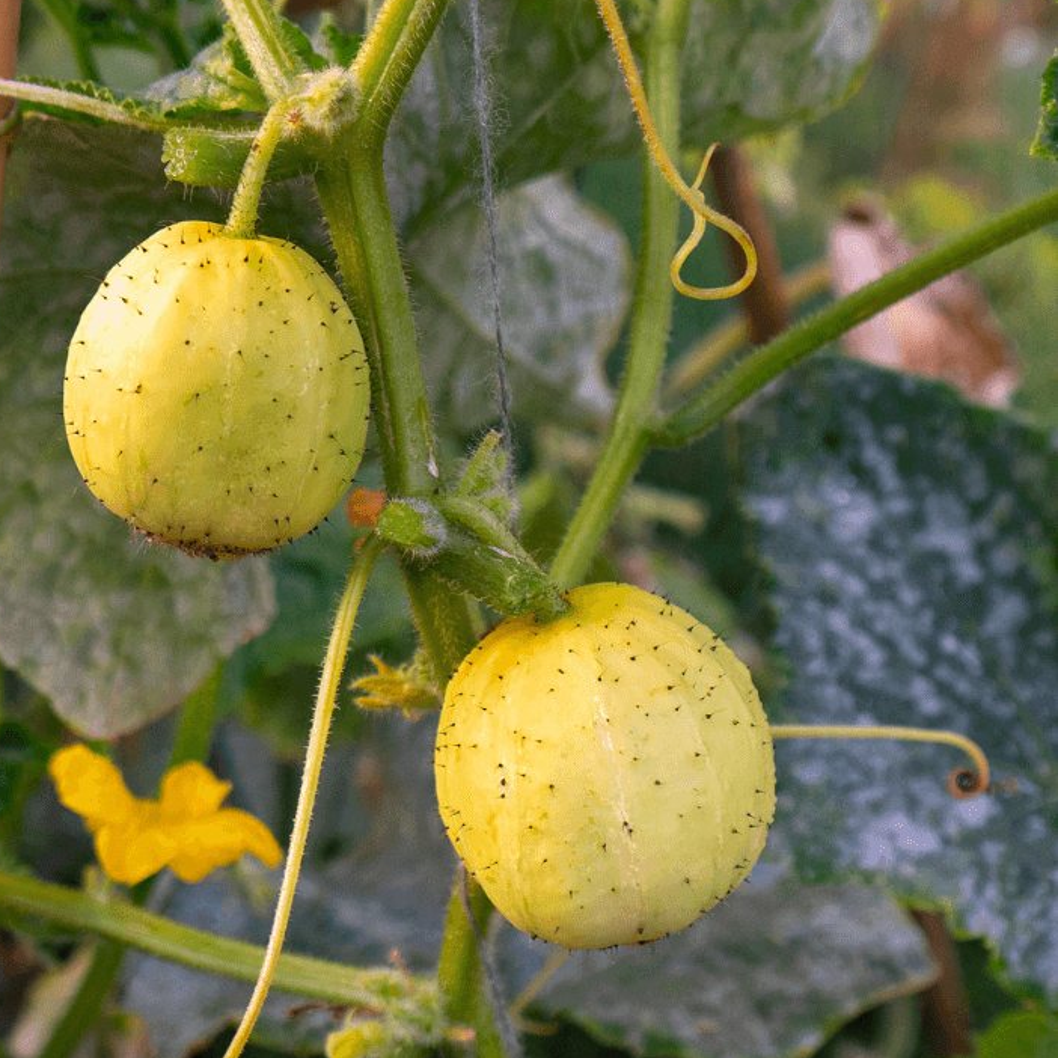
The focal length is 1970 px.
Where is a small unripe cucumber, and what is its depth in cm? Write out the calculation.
Pixel: (605, 770)
Edge pixels: (590, 590), (620, 944)
Apparent span = √((620 - 590)² + (944 - 590)²) = 355 px
Real span ≈ 6.5 cm
Depth = focal length · real span / apparent span = 1970 · 6.5 / 355 = 36.1 cm
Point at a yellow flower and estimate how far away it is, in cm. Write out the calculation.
Pixel: (160, 820)
Edge pixels: (56, 787), (281, 856)
Apparent span = √((281 - 56)² + (856 - 787)²) = 235 px
Real span ≈ 5.7 cm
Depth = focal length · real span / apparent span = 1970 · 5.7 / 235 = 47.8 cm
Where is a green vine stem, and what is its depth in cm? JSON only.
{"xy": [651, 235], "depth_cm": 46.8}
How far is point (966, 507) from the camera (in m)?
0.57
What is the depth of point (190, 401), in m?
0.35
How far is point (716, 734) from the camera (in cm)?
36.1
